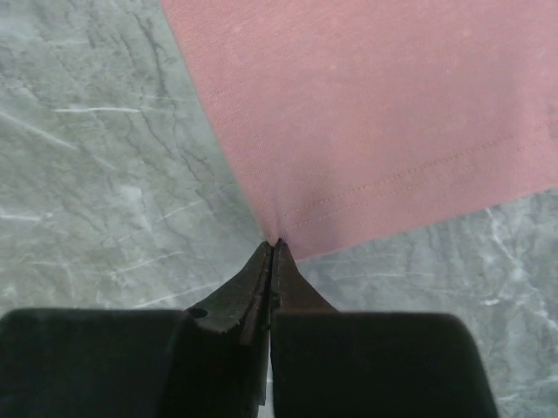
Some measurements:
Comparing the surface at <50, 246> with the surface at <248, 106>, the nearer to the camera is the surface at <248, 106>.
The camera sees the surface at <336, 178> at a depth of 0.141 m.
The surface at <112, 219> lies at a distance from the surface at <248, 106> of about 0.078 m.
